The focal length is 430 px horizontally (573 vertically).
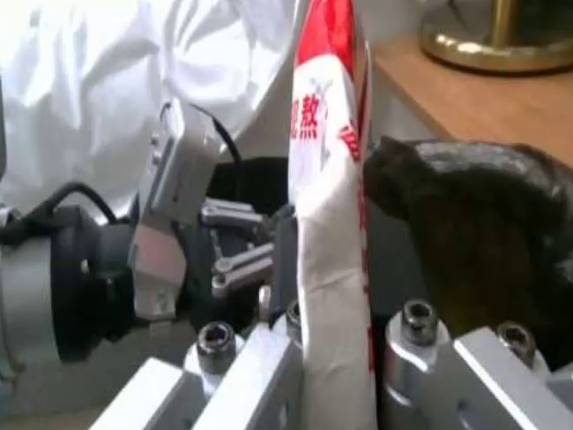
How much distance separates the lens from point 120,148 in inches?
22.14

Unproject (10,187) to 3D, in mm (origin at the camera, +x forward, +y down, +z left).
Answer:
(561, -27, 358)

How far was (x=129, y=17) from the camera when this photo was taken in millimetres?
549

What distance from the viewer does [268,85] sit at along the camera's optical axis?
1.825 feet

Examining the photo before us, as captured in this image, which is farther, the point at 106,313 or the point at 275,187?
the point at 275,187

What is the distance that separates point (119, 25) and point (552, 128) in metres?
0.50

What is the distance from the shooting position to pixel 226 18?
53.9 centimetres

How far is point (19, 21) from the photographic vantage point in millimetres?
547

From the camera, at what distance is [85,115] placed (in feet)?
1.80

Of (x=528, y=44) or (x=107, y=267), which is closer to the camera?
(x=107, y=267)

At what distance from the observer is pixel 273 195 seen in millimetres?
715

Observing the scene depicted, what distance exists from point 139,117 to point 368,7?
340 mm

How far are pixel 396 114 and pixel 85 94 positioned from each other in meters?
0.40

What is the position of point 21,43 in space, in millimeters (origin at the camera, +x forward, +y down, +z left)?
(539, -160, 331)

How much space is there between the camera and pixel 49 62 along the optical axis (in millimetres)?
539

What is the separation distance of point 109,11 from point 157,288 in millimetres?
389

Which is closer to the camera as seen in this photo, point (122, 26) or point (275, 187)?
point (122, 26)
